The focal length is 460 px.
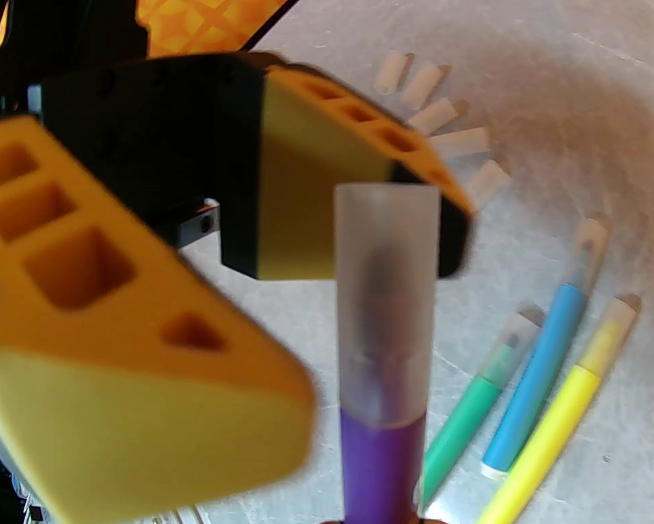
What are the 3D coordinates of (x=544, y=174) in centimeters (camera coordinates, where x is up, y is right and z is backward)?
(5.2, 12.0, -23.2)

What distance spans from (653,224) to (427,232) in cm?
19.0

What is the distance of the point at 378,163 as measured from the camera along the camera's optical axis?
0.312ft

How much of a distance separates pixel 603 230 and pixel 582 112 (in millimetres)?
80

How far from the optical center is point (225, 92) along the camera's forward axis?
0.11 metres

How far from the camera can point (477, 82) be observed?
283 mm

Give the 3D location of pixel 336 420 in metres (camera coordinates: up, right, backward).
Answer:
(-0.095, 0.005, -0.262)

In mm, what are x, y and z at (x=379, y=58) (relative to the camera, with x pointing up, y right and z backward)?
(175, 41, -358)

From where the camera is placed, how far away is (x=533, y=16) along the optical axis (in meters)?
0.27

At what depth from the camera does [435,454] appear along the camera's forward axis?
206 millimetres

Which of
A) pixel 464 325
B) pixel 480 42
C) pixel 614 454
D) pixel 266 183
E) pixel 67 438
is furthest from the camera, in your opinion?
pixel 480 42

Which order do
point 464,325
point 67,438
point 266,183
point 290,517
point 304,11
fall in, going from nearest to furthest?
point 67,438 < point 266,183 < point 464,325 < point 290,517 < point 304,11

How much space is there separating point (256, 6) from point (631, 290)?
1.787 feet

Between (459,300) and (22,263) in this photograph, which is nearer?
(22,263)

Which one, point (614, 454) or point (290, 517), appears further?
point (290, 517)

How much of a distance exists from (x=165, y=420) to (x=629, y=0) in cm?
36.1

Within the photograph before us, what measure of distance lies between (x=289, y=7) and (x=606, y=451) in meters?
0.58

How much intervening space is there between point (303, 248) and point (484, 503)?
0.536ft

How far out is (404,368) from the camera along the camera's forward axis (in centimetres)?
6.5

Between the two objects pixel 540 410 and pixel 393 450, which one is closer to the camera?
pixel 393 450

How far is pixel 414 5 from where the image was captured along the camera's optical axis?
0.36 meters

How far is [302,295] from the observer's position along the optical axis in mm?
313

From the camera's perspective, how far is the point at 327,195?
106mm
